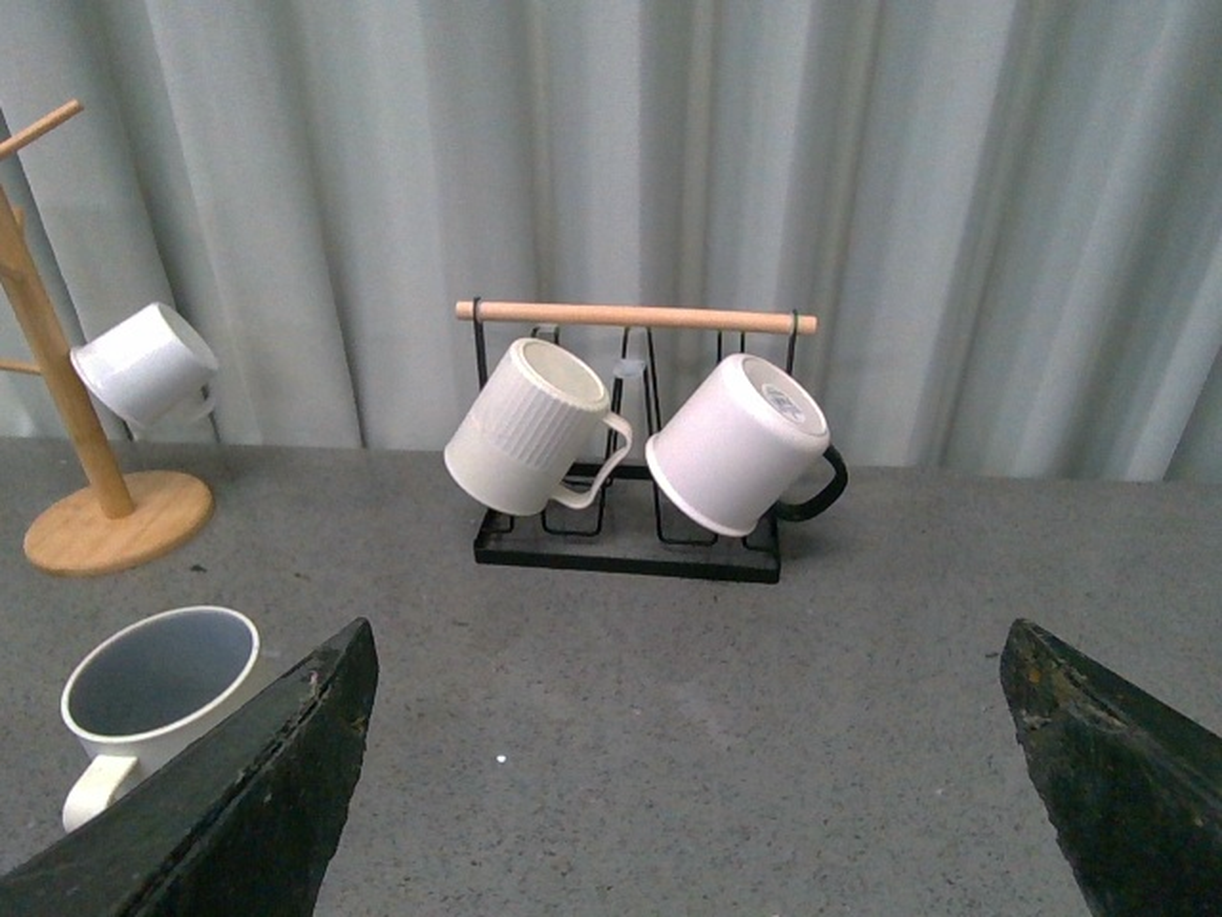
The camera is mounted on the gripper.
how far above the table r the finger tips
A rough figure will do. About 11 in.
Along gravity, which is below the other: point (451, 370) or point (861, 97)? Point (451, 370).
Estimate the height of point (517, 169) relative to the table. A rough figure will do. About 10 in.
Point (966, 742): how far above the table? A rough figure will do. About 0 in.
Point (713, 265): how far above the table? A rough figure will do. About 7 in.
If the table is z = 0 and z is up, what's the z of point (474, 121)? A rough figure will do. About 11 in.
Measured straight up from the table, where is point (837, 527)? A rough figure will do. About 0 in.
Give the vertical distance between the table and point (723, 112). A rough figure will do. About 11 in.
